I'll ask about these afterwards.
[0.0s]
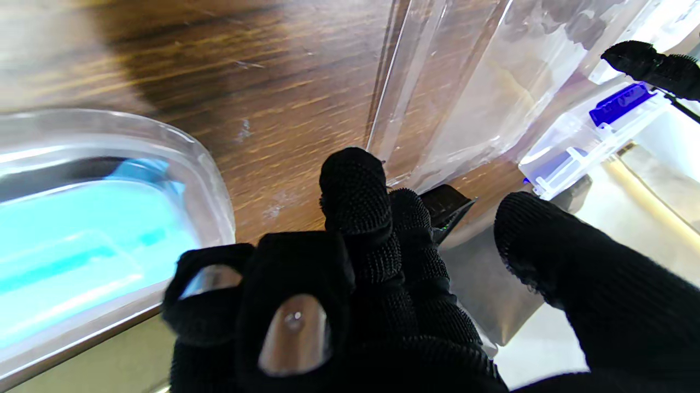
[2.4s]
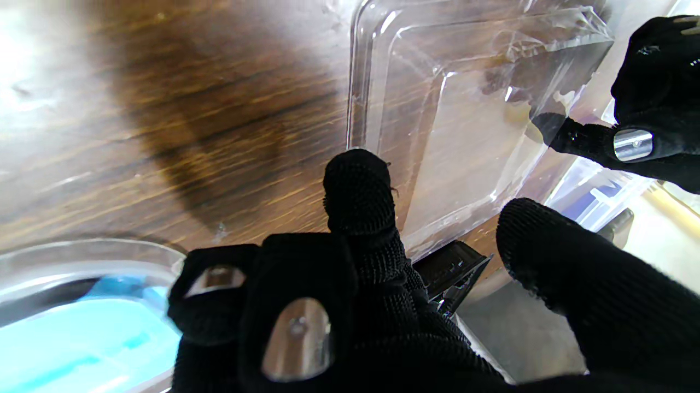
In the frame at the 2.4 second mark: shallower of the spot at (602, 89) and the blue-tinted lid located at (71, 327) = the blue-tinted lid located at (71, 327)
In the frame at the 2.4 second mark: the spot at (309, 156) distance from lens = 11.8 centimetres
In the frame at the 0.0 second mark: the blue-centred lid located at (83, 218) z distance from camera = 9.4 centimetres
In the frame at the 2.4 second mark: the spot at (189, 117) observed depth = 8.3 centimetres
